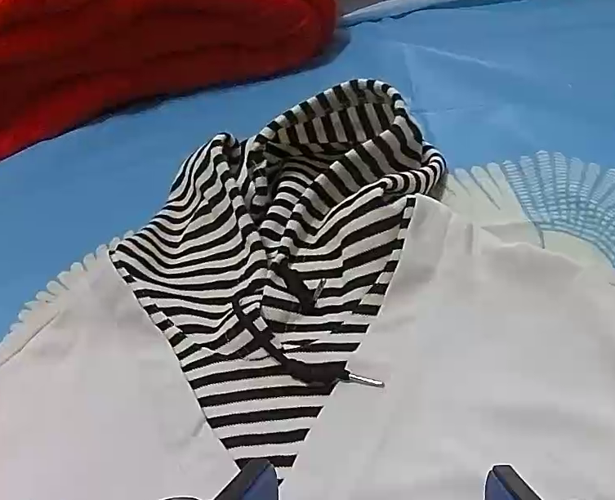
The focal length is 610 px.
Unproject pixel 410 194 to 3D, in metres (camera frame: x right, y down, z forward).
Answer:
(0.068, -0.037, 0.404)

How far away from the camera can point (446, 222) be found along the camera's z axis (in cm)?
39.2

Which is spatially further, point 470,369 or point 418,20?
point 418,20

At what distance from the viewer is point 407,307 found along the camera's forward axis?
0.366m

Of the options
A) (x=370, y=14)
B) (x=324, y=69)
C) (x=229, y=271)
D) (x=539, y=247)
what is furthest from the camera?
(x=370, y=14)

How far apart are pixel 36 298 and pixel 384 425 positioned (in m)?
0.337

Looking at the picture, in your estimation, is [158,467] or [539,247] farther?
[539,247]

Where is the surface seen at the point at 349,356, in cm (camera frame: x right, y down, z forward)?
(2.4, 6.1, 34.8)

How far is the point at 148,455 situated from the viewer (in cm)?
32.6

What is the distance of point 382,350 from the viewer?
345 mm

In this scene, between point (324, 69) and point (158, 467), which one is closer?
point (158, 467)

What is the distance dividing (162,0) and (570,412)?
0.597 m

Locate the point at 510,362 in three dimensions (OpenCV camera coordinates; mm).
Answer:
(110, 60, 315)

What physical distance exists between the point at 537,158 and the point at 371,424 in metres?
0.277

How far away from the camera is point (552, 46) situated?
639 mm

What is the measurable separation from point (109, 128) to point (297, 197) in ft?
1.236

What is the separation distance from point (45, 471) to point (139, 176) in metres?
0.345

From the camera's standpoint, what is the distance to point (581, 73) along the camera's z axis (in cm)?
57.3

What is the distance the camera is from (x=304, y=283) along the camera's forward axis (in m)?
0.393

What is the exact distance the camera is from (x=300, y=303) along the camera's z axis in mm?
388

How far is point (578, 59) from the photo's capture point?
0.601 metres

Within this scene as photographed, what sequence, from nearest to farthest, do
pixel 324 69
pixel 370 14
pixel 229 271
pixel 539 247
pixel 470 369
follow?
pixel 470 369
pixel 539 247
pixel 229 271
pixel 324 69
pixel 370 14

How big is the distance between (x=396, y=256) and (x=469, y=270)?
0.153 ft
